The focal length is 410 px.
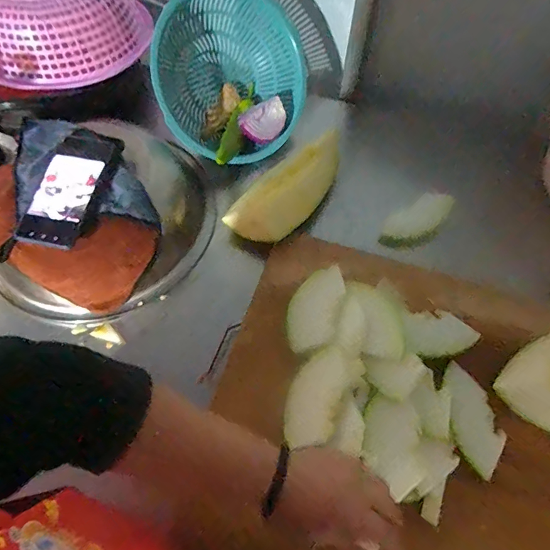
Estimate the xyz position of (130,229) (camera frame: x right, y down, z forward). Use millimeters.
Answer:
(-198, -62, 568)

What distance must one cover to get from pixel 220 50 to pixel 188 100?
0.102 metres

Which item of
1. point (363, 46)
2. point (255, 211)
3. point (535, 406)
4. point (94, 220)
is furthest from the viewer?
point (363, 46)

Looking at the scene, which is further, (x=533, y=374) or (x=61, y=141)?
(x=61, y=141)

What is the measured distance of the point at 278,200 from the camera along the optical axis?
619 millimetres

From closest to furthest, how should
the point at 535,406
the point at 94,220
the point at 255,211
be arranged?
the point at 535,406 → the point at 94,220 → the point at 255,211

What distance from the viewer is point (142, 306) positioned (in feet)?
2.019

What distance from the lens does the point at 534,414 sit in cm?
48.0

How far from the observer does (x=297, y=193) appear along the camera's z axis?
2.079ft

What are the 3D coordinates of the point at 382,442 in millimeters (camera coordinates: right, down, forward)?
(121, 190, 468)

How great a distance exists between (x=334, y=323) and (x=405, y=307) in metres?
0.101

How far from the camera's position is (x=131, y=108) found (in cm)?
69.4

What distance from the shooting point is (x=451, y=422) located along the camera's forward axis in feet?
1.586

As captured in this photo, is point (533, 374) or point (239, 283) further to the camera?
point (239, 283)

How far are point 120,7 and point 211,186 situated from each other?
324 millimetres

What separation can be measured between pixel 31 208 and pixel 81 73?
0.879 feet

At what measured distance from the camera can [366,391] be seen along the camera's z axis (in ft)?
1.639

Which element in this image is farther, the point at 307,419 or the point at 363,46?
the point at 363,46

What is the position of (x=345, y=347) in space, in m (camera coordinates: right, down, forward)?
(0.091, 0.093, 0.532)

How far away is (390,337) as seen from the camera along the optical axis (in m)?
0.528

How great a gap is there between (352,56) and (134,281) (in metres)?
0.549

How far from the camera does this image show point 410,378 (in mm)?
500

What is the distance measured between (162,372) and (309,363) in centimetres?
20.6
